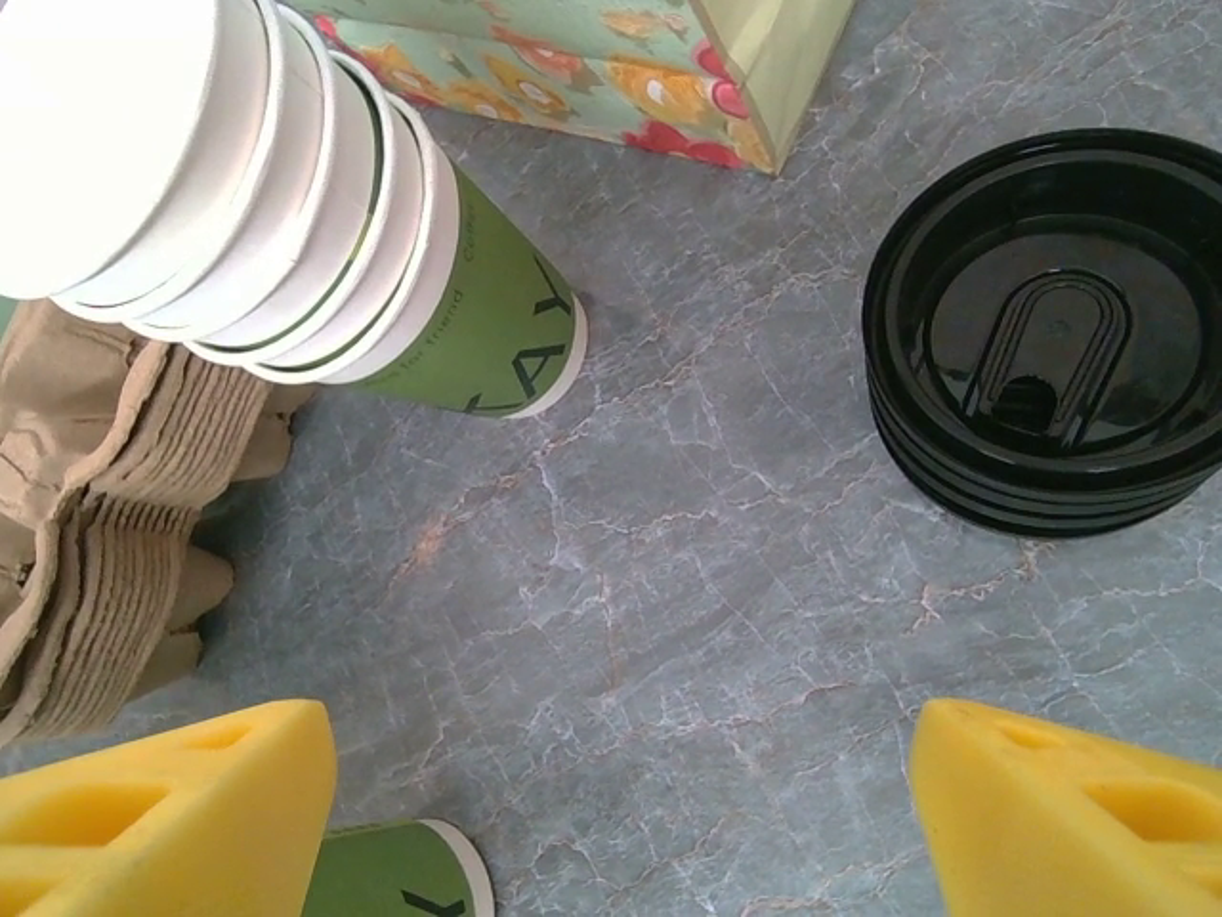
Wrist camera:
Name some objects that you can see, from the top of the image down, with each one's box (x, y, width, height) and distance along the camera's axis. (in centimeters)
1. floral box: [300, 0, 553, 174]; 22.5 cm
2. green paper cup: [250, 99, 338, 319]; 22.4 cm
3. black plastic lid: [865, 130, 357, 361]; 18.4 cm

